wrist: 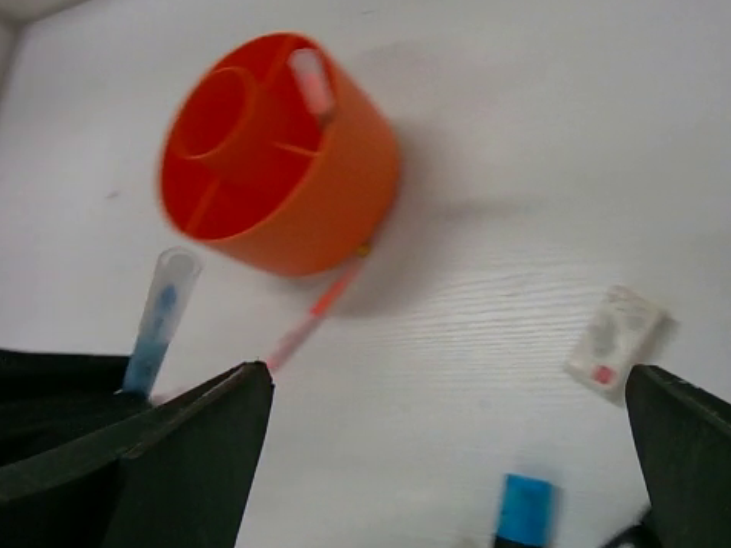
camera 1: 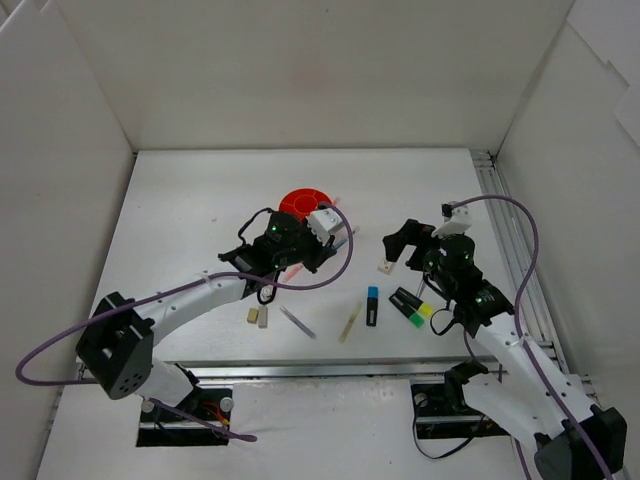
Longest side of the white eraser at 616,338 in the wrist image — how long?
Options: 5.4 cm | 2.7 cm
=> 5.4 cm
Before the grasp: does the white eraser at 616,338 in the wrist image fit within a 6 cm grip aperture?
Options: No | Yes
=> Yes
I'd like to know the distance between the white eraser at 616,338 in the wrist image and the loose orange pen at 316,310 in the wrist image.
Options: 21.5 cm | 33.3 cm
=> 21.5 cm
